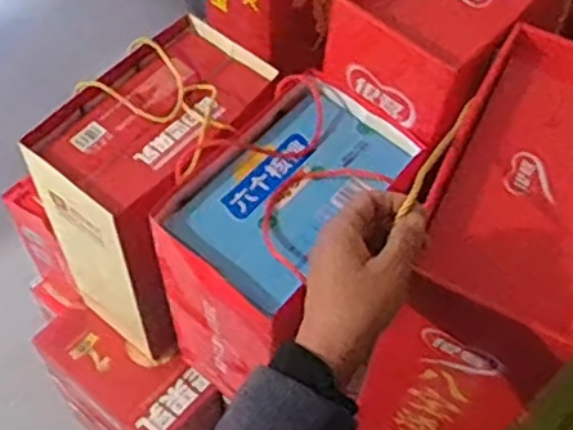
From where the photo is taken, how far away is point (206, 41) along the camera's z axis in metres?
0.993

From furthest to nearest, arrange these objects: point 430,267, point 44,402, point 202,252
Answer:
point 44,402, point 202,252, point 430,267

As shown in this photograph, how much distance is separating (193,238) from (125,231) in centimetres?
19.4

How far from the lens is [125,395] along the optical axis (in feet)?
3.776

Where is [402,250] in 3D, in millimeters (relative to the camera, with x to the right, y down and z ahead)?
(71, 22, 465)

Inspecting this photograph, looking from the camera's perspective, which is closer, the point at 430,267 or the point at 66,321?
the point at 430,267

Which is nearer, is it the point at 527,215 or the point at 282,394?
the point at 282,394

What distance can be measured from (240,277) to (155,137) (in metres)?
0.312

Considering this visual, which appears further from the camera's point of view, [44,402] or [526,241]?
[44,402]

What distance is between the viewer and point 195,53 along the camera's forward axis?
0.997 m

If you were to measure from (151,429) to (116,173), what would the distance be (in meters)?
0.438

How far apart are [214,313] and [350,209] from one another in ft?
0.868

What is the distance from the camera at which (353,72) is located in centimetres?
71.8

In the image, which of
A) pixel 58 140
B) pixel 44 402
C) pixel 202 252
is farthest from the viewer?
pixel 44 402

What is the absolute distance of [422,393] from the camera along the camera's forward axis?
2.194 ft

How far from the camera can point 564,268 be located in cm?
55.2

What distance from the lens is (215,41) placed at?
0.995 m

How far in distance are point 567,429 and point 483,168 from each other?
48.7 cm

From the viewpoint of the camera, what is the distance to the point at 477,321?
528 millimetres

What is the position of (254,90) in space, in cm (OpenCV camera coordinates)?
(-4.1, -15.9, 97.9)

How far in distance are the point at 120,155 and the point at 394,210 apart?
48.2 cm

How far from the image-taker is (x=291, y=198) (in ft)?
2.269

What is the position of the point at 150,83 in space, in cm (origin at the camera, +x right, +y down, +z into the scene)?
(-17.1, -16.6, 96.8)
